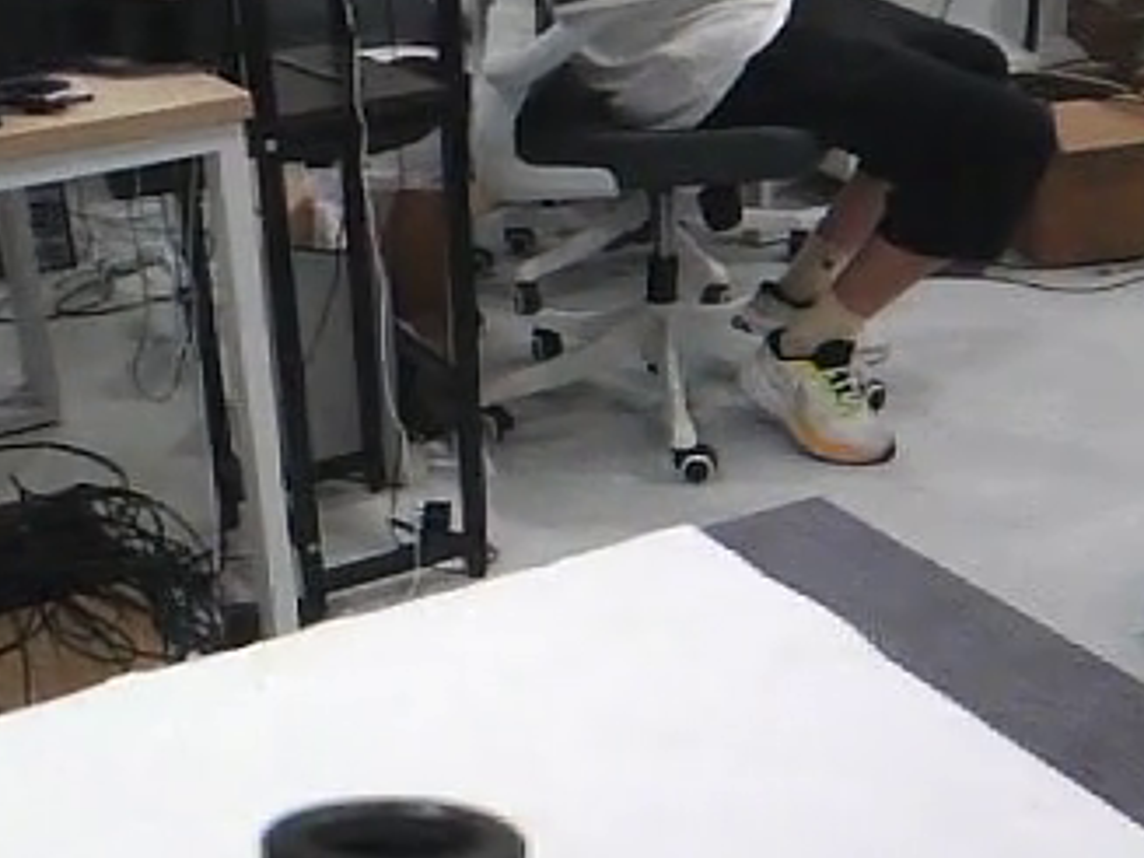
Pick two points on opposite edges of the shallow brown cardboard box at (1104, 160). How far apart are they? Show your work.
Actual size ≈ 28.2 cm
Endpoints: (1087, 262), (1114, 104)
Apparent size = √((1114 − 1087)² + (262 − 104)²) = 160 px
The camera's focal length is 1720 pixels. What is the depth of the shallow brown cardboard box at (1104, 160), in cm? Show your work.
Distance = focal length × actual size ÷ apparent size = 1720 × 28.2 ÷ 160 = 303.1 cm
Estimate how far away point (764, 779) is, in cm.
63.5
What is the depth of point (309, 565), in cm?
217.3
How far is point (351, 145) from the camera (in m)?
2.093
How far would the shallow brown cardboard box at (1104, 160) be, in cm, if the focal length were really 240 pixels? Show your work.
Distance = focal length × actual size ÷ apparent size = 240 × 28.2 ÷ 160 = 42.3 cm
